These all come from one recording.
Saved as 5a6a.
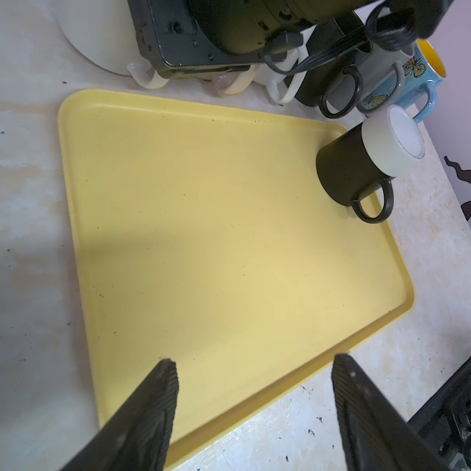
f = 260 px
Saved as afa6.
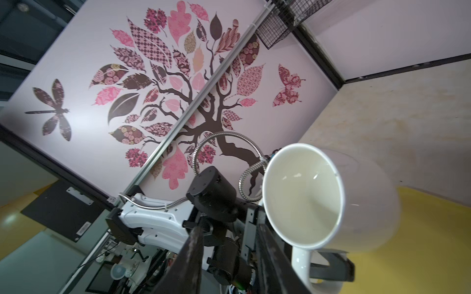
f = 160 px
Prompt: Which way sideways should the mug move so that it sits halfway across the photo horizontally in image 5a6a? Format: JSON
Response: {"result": "left"}

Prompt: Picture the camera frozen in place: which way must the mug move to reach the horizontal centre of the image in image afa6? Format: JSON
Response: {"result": "left"}

